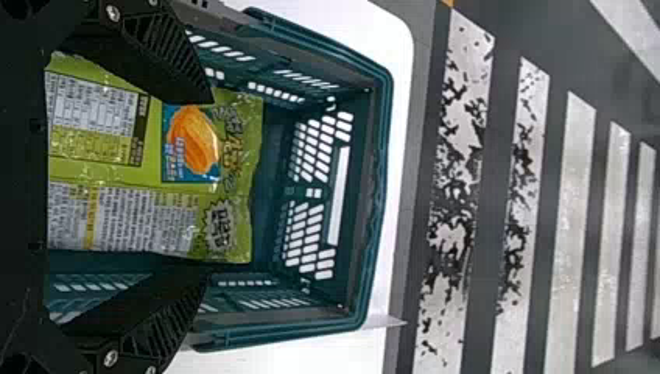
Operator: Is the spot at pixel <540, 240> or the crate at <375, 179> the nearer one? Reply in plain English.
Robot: The closer one is the crate at <375, 179>.
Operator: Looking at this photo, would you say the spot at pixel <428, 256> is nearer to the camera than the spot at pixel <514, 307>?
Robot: yes
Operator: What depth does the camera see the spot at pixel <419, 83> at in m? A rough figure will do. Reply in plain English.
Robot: Maybe 1.6 m.
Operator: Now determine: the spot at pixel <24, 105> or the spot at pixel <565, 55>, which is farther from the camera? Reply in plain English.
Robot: The spot at pixel <565, 55> is deeper.
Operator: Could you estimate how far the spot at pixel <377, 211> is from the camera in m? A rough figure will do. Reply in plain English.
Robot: I'd estimate 0.3 m.
